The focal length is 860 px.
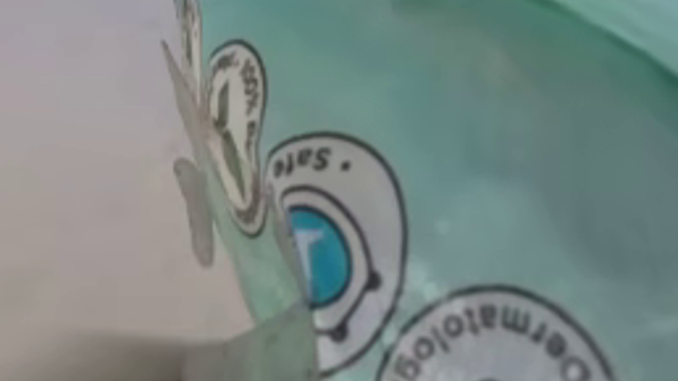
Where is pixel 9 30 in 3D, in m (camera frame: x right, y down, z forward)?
(-0.115, -0.056, 0.303)

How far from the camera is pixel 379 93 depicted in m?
0.073

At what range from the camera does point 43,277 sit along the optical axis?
473 mm

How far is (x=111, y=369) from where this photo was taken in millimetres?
579

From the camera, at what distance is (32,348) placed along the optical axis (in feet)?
1.881

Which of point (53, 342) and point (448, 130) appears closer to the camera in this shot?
point (448, 130)

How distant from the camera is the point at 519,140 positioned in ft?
0.225

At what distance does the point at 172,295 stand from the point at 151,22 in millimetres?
215

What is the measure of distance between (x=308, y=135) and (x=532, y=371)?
0.089 feet

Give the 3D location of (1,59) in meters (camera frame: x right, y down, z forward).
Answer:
(-0.123, -0.048, 0.317)

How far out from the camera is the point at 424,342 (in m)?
0.064

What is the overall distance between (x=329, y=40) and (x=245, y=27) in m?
0.010

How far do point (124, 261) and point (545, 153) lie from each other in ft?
1.295

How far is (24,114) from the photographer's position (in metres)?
0.345

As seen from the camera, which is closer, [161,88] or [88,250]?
[161,88]

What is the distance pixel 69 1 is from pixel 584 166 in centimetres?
24.9

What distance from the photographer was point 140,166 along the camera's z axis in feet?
1.189

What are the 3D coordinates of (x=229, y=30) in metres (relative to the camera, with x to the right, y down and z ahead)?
(-0.011, -0.016, 0.084)

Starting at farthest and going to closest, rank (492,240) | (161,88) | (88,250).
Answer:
1. (88,250)
2. (161,88)
3. (492,240)

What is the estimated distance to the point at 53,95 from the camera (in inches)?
13.04

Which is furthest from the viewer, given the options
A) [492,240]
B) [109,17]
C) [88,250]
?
[88,250]
